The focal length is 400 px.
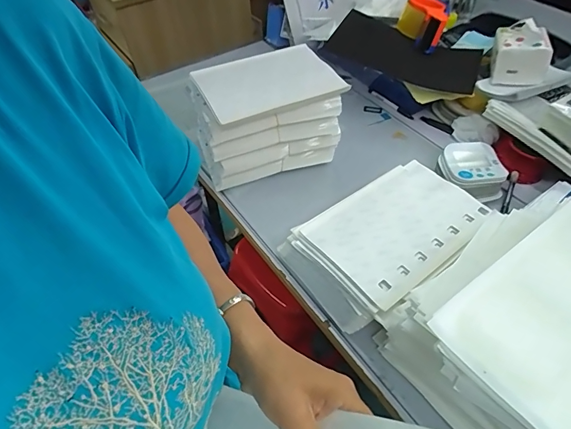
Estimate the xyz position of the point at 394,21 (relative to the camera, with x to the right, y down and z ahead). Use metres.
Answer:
(0.230, -0.406, 0.848)

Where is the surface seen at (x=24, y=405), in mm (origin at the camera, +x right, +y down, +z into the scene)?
(-119, 87, 183)

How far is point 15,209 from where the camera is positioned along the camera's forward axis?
7.25 inches

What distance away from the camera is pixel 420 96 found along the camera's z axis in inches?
29.14

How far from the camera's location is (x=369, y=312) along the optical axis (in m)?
0.516

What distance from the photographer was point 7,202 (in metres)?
0.182

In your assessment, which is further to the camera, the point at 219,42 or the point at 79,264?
the point at 219,42

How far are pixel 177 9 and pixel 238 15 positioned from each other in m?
0.210

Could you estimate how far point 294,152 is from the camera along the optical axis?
0.690 metres

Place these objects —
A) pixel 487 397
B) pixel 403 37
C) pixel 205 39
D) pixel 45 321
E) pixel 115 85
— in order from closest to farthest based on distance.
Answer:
1. pixel 45 321
2. pixel 115 85
3. pixel 487 397
4. pixel 403 37
5. pixel 205 39

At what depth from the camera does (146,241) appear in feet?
0.790

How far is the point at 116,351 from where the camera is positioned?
213 mm

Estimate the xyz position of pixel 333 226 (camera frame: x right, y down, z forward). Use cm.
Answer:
(7.0, 1.7, 58.9)

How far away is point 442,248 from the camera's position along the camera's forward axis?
1.835 feet

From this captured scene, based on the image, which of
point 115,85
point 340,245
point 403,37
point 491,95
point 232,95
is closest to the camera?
point 115,85

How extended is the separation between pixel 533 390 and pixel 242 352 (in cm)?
24.1

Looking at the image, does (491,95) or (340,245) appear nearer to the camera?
(340,245)

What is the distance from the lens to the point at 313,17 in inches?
35.84

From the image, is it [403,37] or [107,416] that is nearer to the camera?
[107,416]

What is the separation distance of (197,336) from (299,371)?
9.0 cm

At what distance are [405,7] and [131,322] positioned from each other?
872mm

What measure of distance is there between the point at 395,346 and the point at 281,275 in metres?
0.208

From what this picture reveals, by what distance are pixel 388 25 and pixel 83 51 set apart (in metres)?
0.772
